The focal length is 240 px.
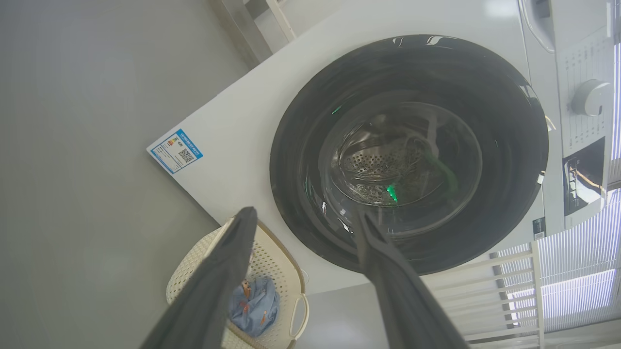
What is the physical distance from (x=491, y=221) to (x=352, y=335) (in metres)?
0.872

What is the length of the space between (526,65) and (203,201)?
2.172ft

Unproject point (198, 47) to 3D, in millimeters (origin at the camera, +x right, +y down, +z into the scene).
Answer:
(-410, -512, 848)

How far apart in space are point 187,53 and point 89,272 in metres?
0.727

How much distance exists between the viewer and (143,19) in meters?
0.674

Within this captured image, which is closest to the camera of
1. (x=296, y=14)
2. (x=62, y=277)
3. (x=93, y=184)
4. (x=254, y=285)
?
(x=62, y=277)

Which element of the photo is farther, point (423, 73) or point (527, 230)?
point (527, 230)

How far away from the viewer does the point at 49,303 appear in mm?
313

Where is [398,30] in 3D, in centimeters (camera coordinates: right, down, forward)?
(12.5, -22.5, 33.3)

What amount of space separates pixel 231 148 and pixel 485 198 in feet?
1.636

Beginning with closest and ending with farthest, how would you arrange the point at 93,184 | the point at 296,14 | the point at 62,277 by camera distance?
the point at 62,277, the point at 93,184, the point at 296,14

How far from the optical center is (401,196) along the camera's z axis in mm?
543

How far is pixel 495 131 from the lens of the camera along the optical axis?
1.228 ft

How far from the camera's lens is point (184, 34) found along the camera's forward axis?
2.658 ft

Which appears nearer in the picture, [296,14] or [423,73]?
[423,73]

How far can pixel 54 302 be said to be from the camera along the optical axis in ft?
1.043

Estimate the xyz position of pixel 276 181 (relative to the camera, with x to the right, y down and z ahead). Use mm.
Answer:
(-68, -11, 464)

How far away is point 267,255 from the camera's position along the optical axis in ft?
2.050

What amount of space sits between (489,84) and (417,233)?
1.040 ft

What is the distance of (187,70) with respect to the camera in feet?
2.476

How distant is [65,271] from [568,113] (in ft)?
2.741

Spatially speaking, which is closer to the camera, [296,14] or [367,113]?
[367,113]

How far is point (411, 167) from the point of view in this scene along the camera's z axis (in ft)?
1.653
